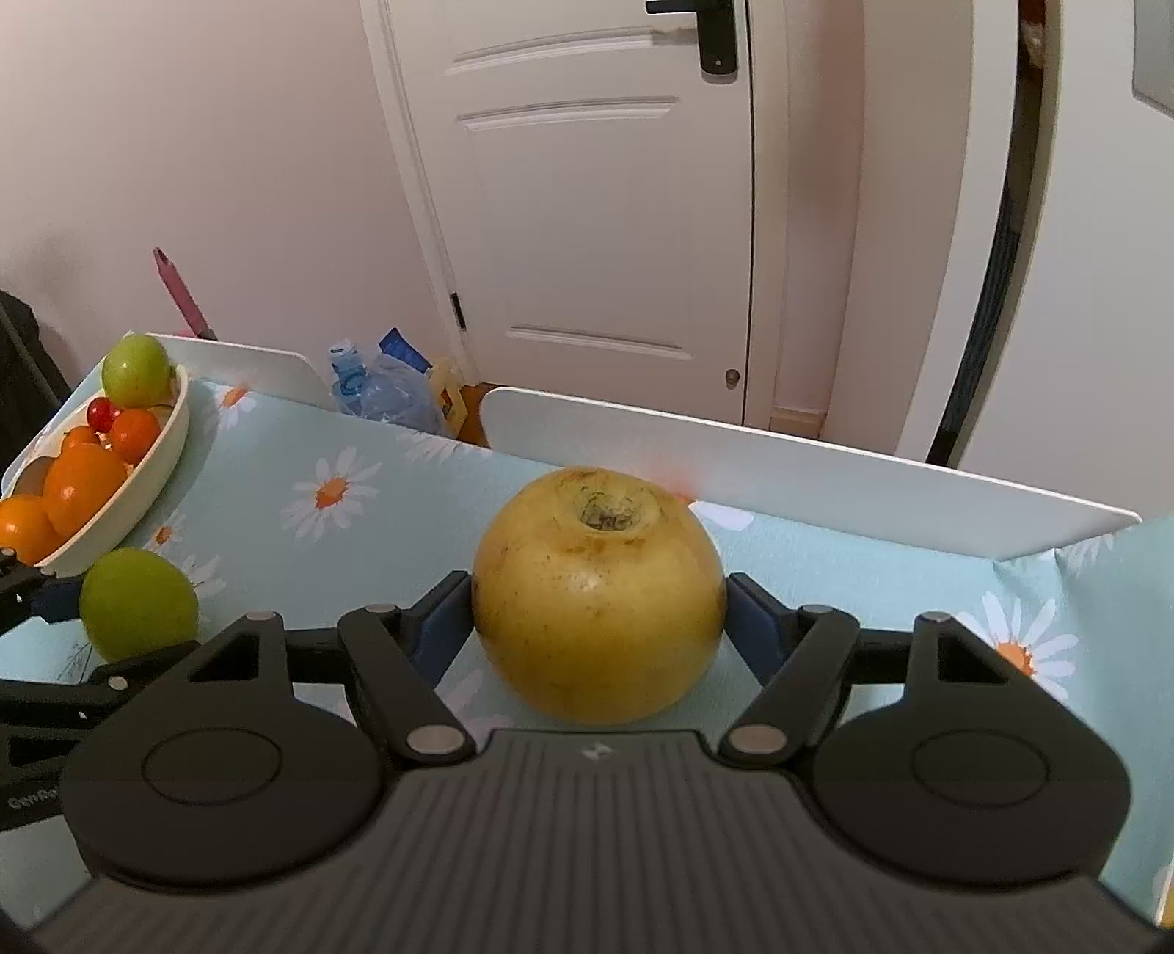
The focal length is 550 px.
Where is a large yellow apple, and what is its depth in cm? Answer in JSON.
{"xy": [596, 574], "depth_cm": 11.0}
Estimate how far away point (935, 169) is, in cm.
19.5
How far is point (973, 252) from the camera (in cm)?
16.5
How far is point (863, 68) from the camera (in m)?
0.657
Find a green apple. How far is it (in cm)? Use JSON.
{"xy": [136, 369], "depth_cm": 25.8}
